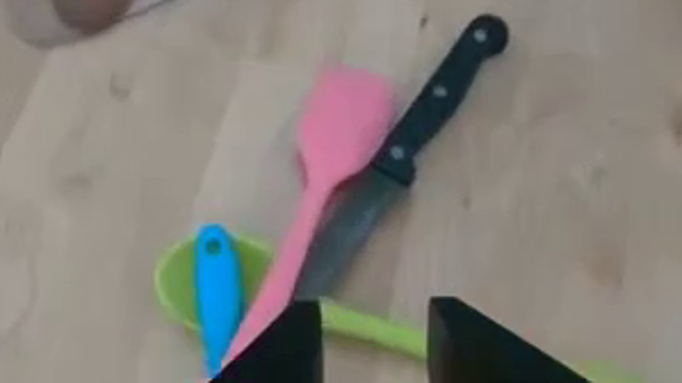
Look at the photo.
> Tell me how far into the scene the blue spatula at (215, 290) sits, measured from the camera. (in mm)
287 mm
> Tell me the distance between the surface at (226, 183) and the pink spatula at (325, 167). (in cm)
4.5 cm
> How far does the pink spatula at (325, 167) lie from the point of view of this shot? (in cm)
32.3 cm
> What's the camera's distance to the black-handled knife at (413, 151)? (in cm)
32.3 cm
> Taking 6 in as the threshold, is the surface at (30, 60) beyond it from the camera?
Yes
